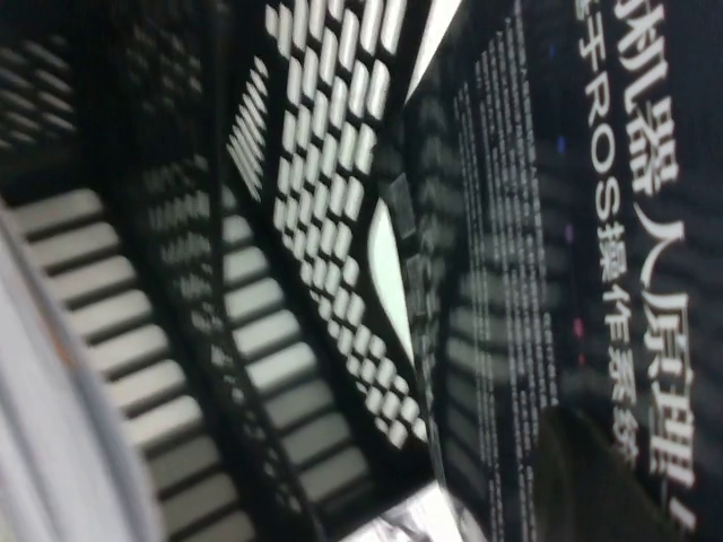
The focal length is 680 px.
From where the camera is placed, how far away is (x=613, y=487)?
8.1 cm

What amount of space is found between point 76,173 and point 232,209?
0.319ft

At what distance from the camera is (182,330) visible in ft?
1.392

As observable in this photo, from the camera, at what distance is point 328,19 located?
0.947 ft

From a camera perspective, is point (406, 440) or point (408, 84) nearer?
point (408, 84)

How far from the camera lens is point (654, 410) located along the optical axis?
0.296 ft

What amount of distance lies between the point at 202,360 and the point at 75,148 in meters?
0.145

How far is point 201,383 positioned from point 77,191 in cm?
15.0

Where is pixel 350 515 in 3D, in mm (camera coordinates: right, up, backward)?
(-3, -124, -362)

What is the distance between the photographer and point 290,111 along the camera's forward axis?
34.7 cm

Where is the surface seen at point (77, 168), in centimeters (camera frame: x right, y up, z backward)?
(-17.3, 6.9, -42.5)

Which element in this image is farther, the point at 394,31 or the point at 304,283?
the point at 304,283

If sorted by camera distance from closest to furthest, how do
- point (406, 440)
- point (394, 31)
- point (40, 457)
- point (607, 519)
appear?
point (607, 519), point (40, 457), point (394, 31), point (406, 440)

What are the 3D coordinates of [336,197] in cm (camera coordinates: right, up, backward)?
(-1.1, 4.3, -34.8)

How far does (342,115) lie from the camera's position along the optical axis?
1.017 ft

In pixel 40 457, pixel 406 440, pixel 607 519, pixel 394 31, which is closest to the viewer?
pixel 607 519

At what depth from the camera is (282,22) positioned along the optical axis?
31.7 centimetres

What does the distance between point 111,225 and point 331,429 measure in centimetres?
19.4

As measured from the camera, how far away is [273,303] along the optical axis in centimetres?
44.0

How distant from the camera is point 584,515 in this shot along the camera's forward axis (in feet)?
0.246

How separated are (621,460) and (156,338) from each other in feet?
1.254

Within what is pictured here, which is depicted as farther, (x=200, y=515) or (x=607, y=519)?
(x=200, y=515)

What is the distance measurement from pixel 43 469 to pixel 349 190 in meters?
0.223
